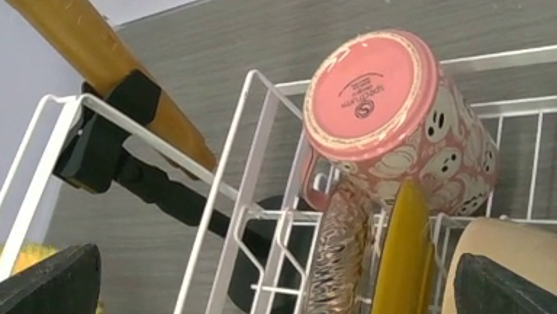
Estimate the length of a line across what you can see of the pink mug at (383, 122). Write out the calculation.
True size: about 10.8 cm
Endpoints: (305, 122), (480, 122)
Size in the image = 480 - 305 = 175 px
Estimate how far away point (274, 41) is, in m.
0.671
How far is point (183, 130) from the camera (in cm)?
42.9
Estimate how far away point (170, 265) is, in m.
0.624
